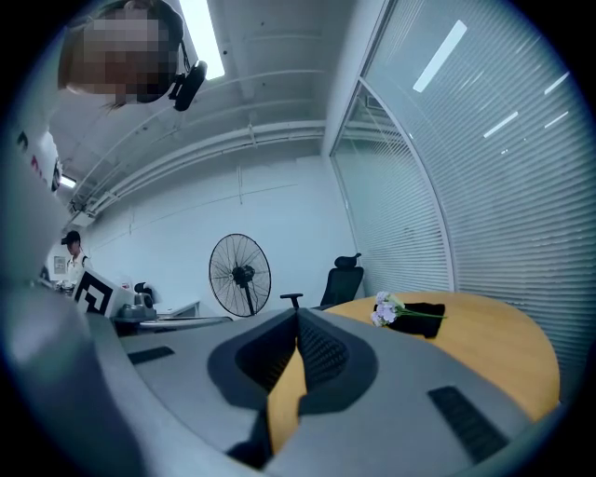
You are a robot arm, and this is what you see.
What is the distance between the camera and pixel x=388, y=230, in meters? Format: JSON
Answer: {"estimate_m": 1.04}
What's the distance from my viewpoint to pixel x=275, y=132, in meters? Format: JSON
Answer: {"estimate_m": 1.65}
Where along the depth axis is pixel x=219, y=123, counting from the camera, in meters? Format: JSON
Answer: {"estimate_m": 1.79}
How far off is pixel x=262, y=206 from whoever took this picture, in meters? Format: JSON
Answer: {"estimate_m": 1.90}
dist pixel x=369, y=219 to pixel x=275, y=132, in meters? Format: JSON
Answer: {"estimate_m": 1.67}
